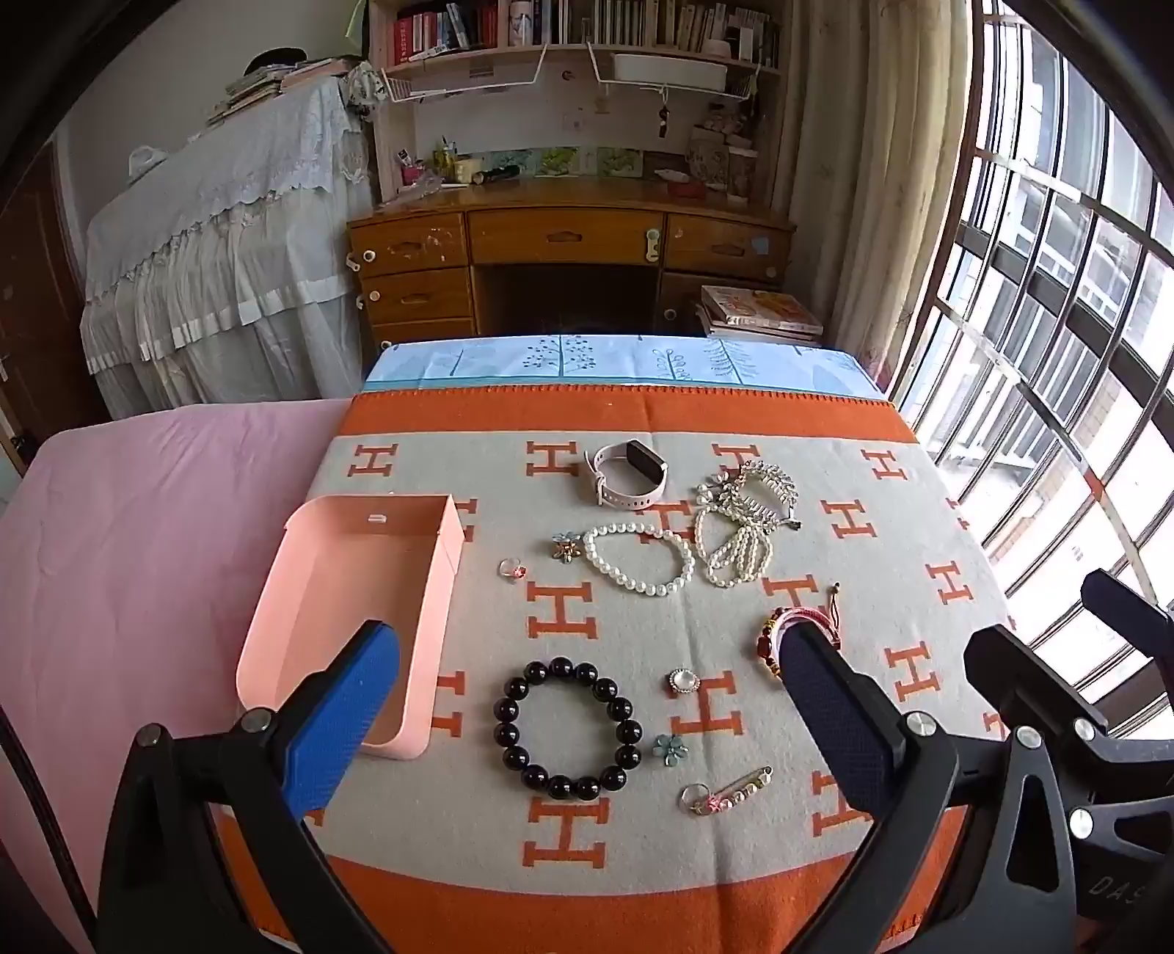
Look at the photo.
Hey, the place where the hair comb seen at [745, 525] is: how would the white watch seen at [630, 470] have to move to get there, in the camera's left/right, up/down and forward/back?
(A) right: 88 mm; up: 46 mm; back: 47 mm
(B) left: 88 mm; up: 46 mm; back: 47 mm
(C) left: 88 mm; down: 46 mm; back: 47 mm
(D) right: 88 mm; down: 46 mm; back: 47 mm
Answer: (D) right: 88 mm; down: 46 mm; back: 47 mm
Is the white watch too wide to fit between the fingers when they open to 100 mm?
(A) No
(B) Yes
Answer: (A) No
